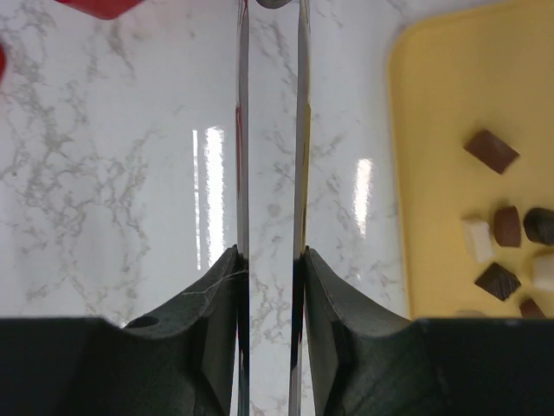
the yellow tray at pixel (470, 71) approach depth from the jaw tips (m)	0.178
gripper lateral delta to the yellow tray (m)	right by 0.161
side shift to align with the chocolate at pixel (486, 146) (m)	right by 0.172
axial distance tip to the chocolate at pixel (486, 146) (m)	0.131
